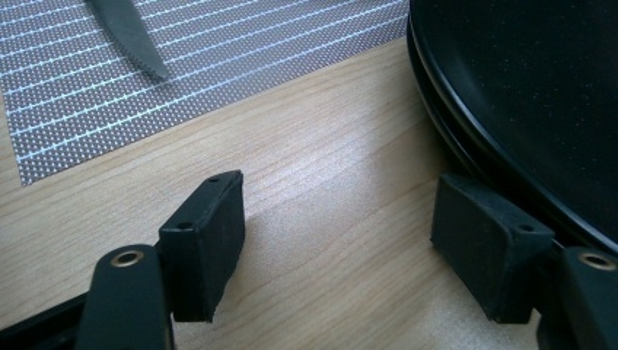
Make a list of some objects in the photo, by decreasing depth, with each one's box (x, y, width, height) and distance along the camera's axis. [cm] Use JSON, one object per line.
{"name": "knife", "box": [86, 0, 83, 79], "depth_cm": 15.2}
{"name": "gray woven placemat", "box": [0, 0, 408, 185], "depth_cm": 13.1}
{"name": "black plate", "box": [408, 0, 210, 254], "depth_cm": 11.7}

